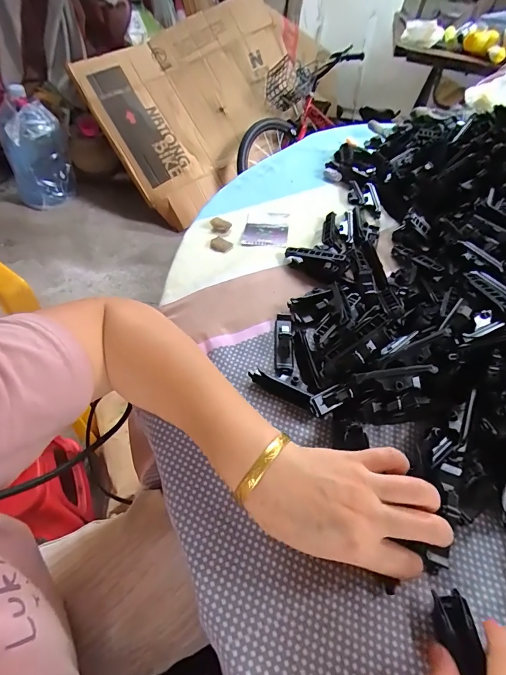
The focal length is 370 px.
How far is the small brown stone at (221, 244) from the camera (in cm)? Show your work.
Opposite edges: (211, 240), (230, 250)
Physical span ≈ 2.9 cm
Apparent span = √((230 - 211)² + (250 - 240)²) = 21 px
Distance = focal length × physical span / apparent span = 370 × 2.9 / 21 = 51.1 cm
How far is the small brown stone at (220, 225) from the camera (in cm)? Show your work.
Opposite edges: (210, 225), (232, 225)
Physical span ≈ 3.0 cm
Apparent span = 232 - 210 = 22 px
Distance = focal length × physical span / apparent span = 370 × 3.0 / 22 = 50.5 cm
